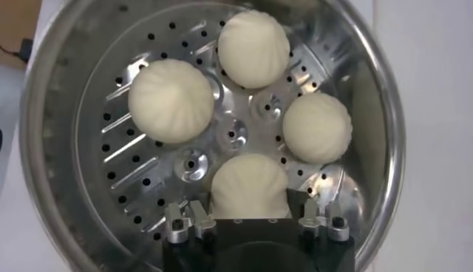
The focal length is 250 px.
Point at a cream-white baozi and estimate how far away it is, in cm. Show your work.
Position in the image: (171, 94)
Endpoints: (128, 101), (213, 101)
Size in pixels = 213 - 128 = 85 px
True size: about 7.0 cm
Depth = focal length * true size / size in pixels = 250 * 7.0 / 85 = 20.6 cm
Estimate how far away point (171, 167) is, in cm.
22.9
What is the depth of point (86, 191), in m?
0.199
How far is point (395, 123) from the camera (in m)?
0.216
